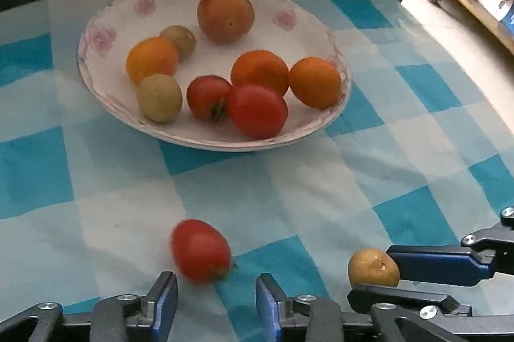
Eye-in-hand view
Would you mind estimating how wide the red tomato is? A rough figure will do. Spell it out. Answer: One inch
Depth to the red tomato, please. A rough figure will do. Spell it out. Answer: Six inches
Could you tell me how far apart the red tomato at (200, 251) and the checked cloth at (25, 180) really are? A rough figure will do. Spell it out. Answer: Four inches
